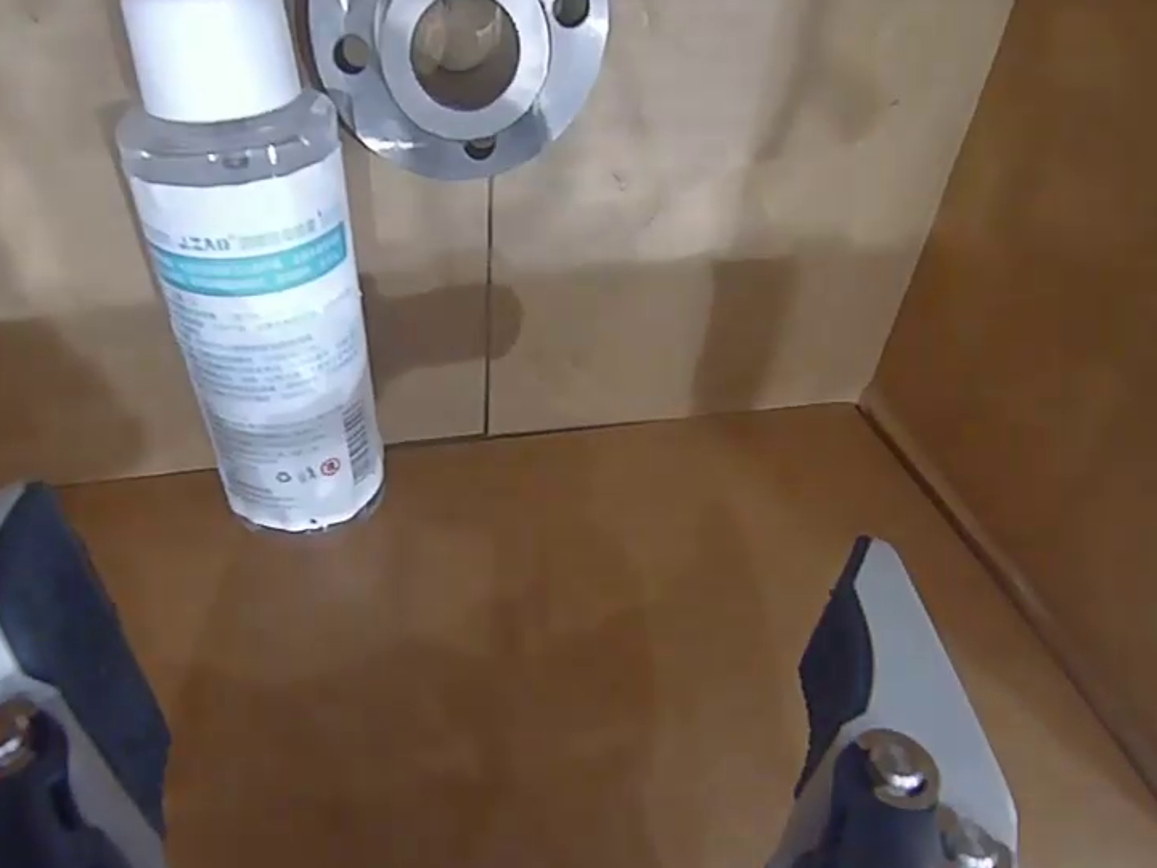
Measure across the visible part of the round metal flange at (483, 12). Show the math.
Real span ≈ 5.2 cm
Edge pixels: (306, 12), (608, 12)
Span in pixels = 608 − 306 = 302 px
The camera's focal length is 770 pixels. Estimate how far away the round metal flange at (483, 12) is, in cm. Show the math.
Depth = focal length × real span / span in pixels = 770 × 5.2 / 302 = 13.3 cm
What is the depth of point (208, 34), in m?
0.111
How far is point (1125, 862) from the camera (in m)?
0.132
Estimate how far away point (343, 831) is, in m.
0.140
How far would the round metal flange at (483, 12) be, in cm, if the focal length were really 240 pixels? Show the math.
Depth = focal length × real span / span in pixels = 240 × 5.2 / 302 = 4.1 cm
